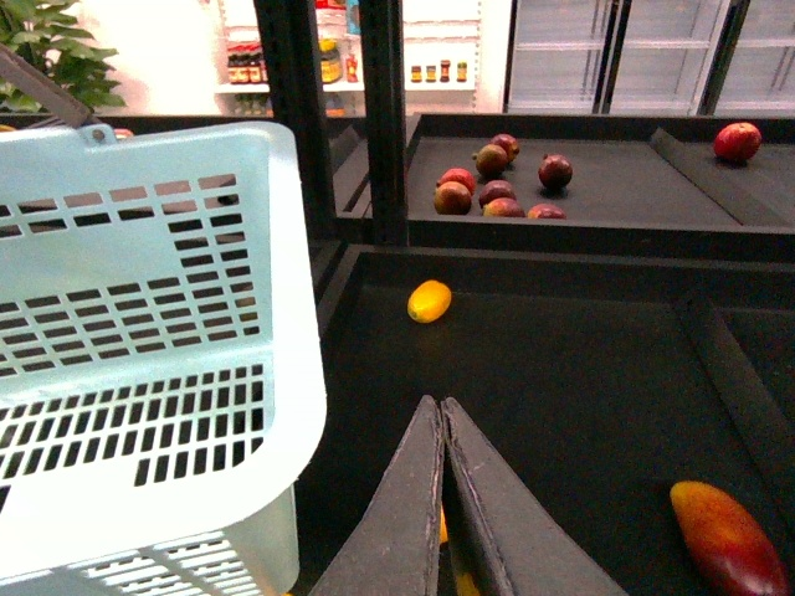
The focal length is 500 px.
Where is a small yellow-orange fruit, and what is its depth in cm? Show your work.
Location: (429, 301)
Endpoints: (415, 288), (442, 314)
Apparent size = √((442 − 415)² + (314 − 288)²) = 37 px
Actual size ≈ 6.1 cm
Distance = focal length × actual size / apparent size = 500 × 6.1 / 37 = 82.4 cm
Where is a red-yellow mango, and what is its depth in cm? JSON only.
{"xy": [727, 540], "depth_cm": 44.8}
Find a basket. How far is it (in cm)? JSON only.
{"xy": [149, 348], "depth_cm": 42.5}
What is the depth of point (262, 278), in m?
0.398
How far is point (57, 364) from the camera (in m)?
0.412
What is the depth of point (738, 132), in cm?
121.1
